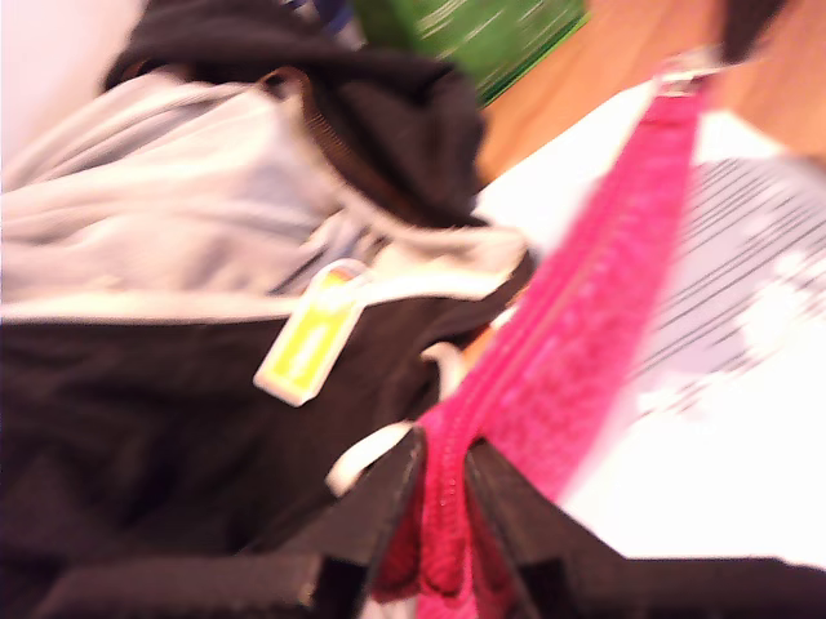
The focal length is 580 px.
**Question:** Estimate the yellow tag's real width, not how big it looks in the image. No need to be exact.
**Answer:** 4 cm

**Question:** Before I go further, how long is the yellow tag? No need to be exact.
**Answer:** 11 cm

